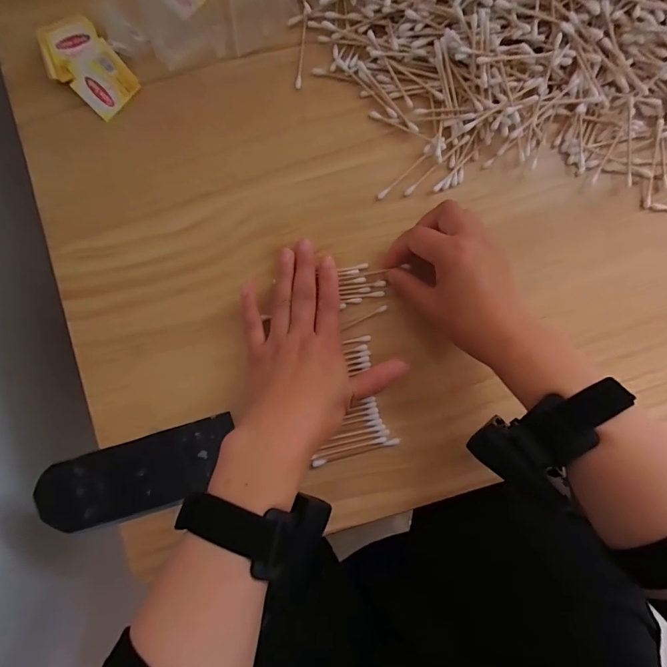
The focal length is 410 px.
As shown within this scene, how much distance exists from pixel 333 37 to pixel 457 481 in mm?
385

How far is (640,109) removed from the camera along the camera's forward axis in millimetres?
352

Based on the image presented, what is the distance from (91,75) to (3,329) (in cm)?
27.6

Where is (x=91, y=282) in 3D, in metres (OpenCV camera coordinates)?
(-0.203, -0.043, 0.347)

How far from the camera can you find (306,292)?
1.085ft

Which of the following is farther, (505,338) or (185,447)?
(185,447)

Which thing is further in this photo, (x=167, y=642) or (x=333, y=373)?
(x=333, y=373)

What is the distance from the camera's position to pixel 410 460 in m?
0.340

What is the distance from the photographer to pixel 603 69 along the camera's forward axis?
1.115 feet

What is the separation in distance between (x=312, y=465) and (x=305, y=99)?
0.310 meters

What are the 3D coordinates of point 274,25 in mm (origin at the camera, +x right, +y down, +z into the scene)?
(-50, -263, 354)

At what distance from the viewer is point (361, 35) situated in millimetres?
350

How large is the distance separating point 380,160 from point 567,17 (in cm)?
17.8

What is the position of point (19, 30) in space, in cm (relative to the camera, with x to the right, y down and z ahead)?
(-26.8, -25.9, 35.4)

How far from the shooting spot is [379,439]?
1.097 ft

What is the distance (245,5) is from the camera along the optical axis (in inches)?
13.96

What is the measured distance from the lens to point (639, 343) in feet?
1.133

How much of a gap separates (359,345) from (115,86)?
1.003 ft

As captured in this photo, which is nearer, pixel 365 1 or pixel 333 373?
pixel 333 373

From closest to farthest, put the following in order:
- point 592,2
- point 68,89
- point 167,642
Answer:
point 167,642 < point 592,2 < point 68,89

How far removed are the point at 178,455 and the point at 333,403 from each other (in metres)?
0.151

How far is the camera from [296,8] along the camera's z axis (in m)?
0.349

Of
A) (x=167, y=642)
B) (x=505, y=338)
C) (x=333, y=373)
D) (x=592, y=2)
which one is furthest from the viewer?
(x=592, y=2)
